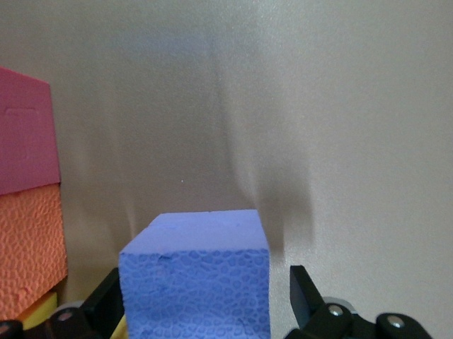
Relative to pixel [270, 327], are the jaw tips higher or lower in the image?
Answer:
higher
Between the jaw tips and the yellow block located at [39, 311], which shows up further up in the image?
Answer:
the jaw tips
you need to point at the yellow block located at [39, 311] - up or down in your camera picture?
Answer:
down
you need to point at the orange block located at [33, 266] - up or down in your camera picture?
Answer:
up
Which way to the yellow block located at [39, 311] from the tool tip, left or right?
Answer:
left
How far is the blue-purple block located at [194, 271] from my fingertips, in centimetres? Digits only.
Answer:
6.1
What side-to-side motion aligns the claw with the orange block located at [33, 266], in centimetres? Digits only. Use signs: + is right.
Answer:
-9.3
